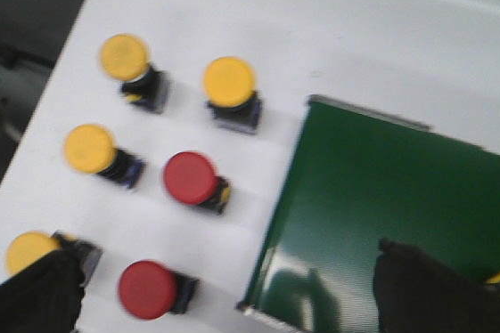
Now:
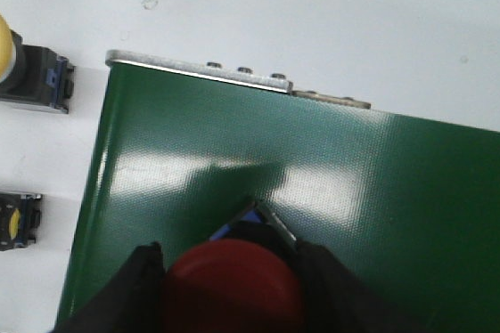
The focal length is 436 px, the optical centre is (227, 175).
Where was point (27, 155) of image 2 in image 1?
[222, 158]
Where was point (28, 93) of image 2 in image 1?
[245, 116]
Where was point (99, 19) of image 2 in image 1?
[282, 79]
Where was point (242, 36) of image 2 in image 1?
[378, 101]
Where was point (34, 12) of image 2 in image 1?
hidden
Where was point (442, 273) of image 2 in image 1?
out of view
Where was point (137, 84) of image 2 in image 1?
[327, 115]
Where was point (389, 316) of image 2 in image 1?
on the gripper
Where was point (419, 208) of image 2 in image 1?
out of view
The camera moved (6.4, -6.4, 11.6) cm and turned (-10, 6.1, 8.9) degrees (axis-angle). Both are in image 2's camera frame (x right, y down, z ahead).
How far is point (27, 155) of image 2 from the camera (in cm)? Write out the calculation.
Match in image 1: (222, 158)
Lens distortion: small
Corrected for the turn = (222, 158) rotated by (10, -6.1, -8.9) degrees = (166, 85)
Disparity in x = 166 − 27 = 139 px
Pixels from centre = 166 − 227 = -61 px
Depth = (focal length × move right − pixels from centre × move ahead) ÷ disparity = (436 × 6.4 − (-61) × 11.6) ÷ 139 = (2790.4 − (-707.6)) ÷ 139 = 3498 ÷ 139 = 25.2 cm
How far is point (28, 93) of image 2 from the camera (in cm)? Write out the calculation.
Match in image 1: (245, 116)
Lens distortion: small
Corrected for the turn = (245, 116) rotated by (10, -6.1, -8.9) degrees = (183, 37)
Disparity in x = 183 − 28 = 155 px
Pixels from centre = 183 − 227 = -44 px
Depth = (focal length × move right − pixels from centre × move ahead) ÷ disparity = (436 × 6.4 − (-44) × 11.6) ÷ 155 = (2790.4 − (-510.4)) ÷ 155 = 3300.8 ÷ 155 = 21.3 cm
